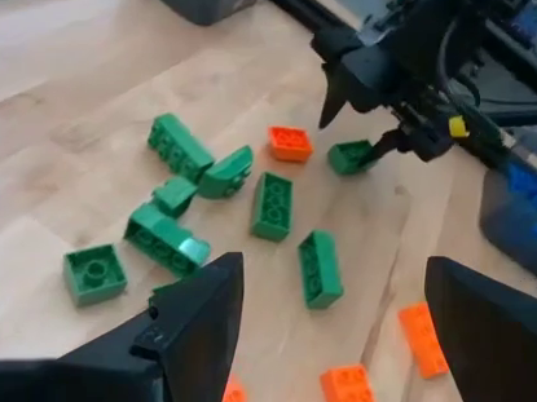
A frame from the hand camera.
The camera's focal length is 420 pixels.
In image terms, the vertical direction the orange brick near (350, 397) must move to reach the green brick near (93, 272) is up.
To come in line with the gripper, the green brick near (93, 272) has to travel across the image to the right.
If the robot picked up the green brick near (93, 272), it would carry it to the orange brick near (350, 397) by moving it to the right in the frame.
